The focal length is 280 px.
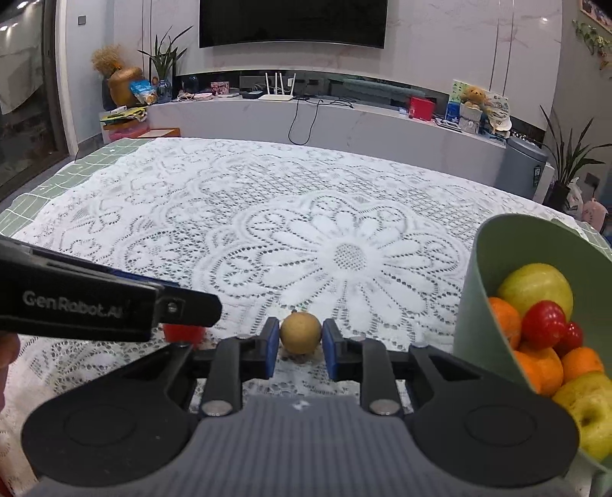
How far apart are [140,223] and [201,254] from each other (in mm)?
99

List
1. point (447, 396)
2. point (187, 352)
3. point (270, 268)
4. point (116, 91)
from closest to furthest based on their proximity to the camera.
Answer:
point (447, 396) → point (187, 352) → point (270, 268) → point (116, 91)

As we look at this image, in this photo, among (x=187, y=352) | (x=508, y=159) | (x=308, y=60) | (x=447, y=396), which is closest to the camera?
(x=447, y=396)

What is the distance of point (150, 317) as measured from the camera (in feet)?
0.29

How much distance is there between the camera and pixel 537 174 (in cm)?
105.5

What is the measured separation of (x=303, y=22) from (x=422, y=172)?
60.58 inches

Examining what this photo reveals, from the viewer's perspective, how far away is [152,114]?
1727 mm

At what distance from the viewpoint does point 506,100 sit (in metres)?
1.24

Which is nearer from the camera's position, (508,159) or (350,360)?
(350,360)

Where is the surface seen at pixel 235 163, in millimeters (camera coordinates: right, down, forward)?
(-101, -144, 411)

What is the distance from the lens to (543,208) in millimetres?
386

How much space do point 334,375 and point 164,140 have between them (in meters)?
0.60

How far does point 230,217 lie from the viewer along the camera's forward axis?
291 millimetres

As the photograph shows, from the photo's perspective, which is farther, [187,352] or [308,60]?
[308,60]

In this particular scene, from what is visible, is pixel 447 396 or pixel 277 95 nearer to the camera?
pixel 447 396

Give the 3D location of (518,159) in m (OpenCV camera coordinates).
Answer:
(1.102, -0.502, 1.090)

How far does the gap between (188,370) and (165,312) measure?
0.128 ft

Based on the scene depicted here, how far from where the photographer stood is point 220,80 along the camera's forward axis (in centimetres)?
175.8

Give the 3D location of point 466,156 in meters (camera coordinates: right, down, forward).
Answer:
(0.933, -0.574, 1.357)

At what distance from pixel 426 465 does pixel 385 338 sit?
15.1 centimetres

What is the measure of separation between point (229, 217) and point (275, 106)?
148.6 centimetres

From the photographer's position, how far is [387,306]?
20.5 cm

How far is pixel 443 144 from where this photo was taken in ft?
4.49
